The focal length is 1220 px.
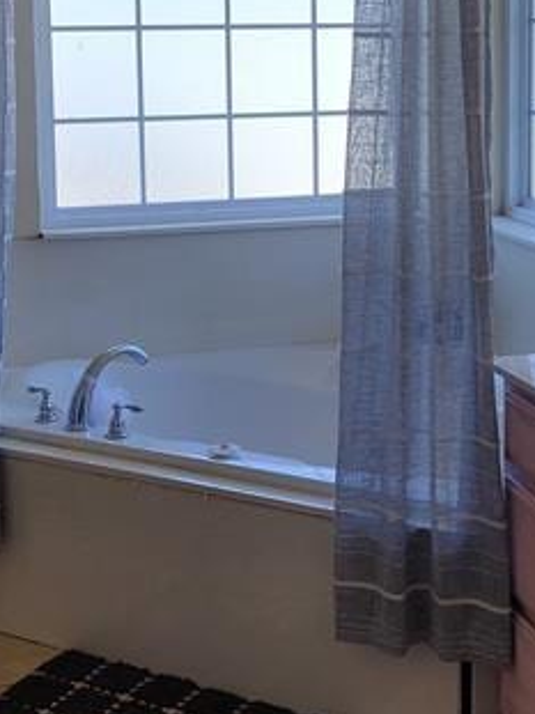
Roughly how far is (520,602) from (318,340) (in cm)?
155

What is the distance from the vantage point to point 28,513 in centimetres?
296

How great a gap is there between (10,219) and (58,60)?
815mm

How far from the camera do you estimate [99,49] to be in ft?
11.5

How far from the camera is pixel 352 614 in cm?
248

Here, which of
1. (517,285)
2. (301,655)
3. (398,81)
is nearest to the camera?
(398,81)

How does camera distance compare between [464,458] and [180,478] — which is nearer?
[464,458]

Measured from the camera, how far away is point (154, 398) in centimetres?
350

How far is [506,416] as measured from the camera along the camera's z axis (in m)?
2.31

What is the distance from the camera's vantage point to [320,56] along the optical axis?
144 inches

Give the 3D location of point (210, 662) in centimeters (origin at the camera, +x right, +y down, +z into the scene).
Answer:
(-12, 65, 278)

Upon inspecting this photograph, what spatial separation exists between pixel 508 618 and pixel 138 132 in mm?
1886

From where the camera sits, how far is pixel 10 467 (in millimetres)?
2947

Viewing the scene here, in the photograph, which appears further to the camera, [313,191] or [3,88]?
[313,191]

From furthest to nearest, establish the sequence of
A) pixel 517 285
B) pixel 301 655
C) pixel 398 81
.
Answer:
1. pixel 517 285
2. pixel 301 655
3. pixel 398 81

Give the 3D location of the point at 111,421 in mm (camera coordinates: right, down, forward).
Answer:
(-381, 149, 3042)

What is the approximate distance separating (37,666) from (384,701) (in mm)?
826

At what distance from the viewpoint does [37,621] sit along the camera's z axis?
302cm

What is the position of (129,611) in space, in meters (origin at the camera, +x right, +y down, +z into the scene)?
(-0.31, 0.56, 2.87)

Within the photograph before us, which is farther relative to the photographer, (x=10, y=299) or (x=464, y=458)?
(x=10, y=299)

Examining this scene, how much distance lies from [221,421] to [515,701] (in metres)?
1.38

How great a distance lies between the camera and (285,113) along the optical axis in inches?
145

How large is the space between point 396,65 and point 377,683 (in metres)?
1.25
